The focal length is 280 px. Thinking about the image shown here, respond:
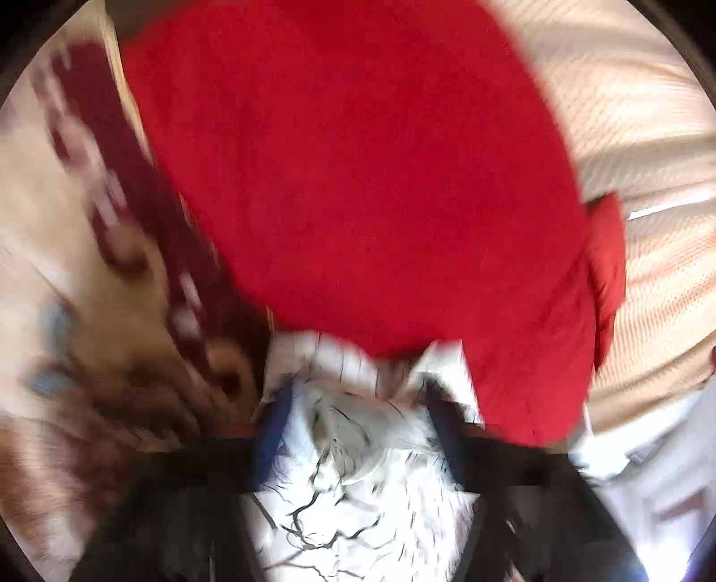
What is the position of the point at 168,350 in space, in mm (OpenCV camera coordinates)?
(-121, 27, 144)

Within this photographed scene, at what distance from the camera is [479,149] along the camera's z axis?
0.27 meters

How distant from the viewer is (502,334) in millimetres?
381

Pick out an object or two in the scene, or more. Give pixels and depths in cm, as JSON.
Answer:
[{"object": "red cloth", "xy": [358, 179], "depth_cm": 23.5}]

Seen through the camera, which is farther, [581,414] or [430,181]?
[581,414]

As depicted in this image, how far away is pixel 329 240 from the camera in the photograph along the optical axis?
0.789 ft

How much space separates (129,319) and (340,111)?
24.2 cm

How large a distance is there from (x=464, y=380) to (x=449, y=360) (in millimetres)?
49

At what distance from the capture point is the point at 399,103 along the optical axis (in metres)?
0.23

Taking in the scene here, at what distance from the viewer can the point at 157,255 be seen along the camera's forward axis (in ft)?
0.50

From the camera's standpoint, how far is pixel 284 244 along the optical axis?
22.6 centimetres

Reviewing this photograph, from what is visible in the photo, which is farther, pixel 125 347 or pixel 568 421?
pixel 568 421

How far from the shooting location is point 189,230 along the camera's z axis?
0.585 feet

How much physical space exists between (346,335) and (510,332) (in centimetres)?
28.0

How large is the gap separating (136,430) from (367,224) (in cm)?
24.8

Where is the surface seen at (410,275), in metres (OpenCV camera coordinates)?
(0.056, -0.034, 0.286)

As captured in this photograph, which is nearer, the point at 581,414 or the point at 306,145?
the point at 306,145

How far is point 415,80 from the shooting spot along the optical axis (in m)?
0.22
